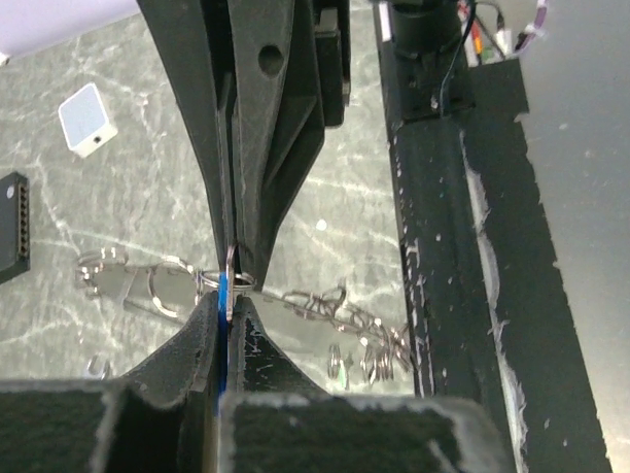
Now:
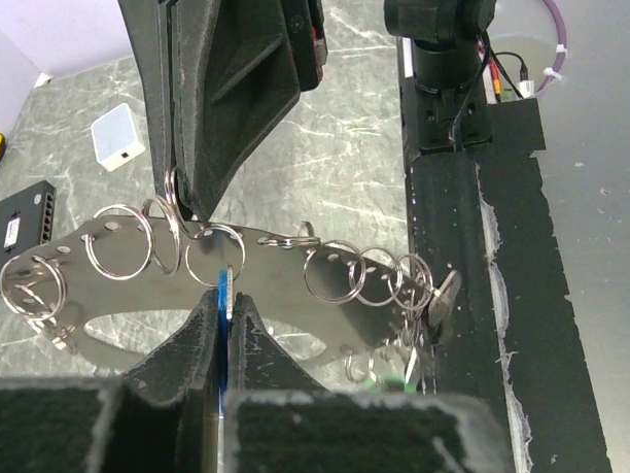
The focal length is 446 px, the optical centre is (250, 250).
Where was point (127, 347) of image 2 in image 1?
[119, 341]
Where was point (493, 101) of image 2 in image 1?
[475, 63]
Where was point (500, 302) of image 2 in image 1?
[490, 273]
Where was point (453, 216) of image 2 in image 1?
[439, 187]
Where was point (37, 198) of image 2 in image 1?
[10, 191]
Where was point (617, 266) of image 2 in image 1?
[603, 230]
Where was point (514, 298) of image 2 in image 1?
[503, 268]
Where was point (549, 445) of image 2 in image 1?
[542, 411]
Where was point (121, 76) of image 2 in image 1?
[85, 53]
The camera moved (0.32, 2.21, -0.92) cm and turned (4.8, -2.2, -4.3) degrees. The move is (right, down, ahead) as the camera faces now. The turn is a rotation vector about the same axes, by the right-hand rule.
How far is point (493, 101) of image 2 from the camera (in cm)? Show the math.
Same point in image 1: (475, 63)
Lens distortion: small
With the camera's turn undone = (475, 63) rotated by (-4.8, 2.2, 4.3) degrees = (502, 120)
Shift in y = 120 - 101 = 19 px
Pixels from centre = 120 - 250 = -130 px
Depth = (focal length · move down - pixels from centre · move ahead) / shift = (446 · 2.21 - (-130) · (-0.92)) / 19 = (985.66 - 119.6) / 19 = 866.06 / 19 = 45.6 cm
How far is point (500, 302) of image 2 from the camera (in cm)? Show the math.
Same point in image 1: (490, 273)
Lens distortion: small
With the camera's turn undone = (490, 273) rotated by (-4.8, 2.2, 4.3) degrees = (511, 331)
Shift in y = 331 - 302 = 29 px
Pixels from centre = 331 - 250 = 81 px
Depth = (focal length · move down - pixels from centre · move ahead) / shift = (446 · 2.21 - 81 · (-0.92)) / 29 = (985.66 - (-74.52)) / 29 = 1060.18 / 29 = 36.6 cm
